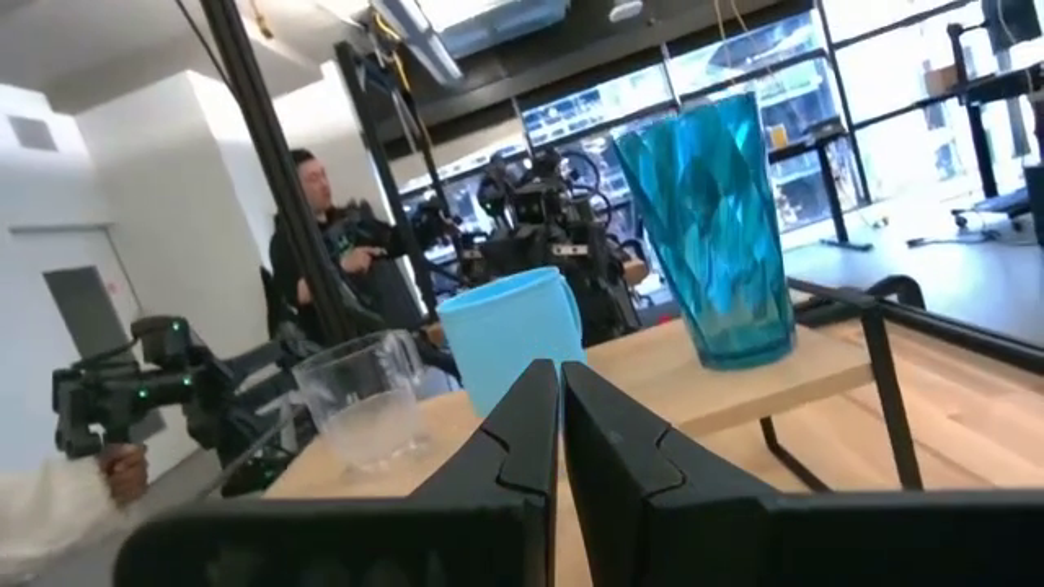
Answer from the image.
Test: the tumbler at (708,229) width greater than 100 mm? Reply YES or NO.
NO.
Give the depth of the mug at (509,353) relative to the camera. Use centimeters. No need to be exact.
~32 cm.
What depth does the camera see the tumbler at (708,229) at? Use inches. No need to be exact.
~12 in.
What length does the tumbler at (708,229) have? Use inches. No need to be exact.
~6 in.
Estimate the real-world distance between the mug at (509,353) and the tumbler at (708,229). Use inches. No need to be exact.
~5 in.
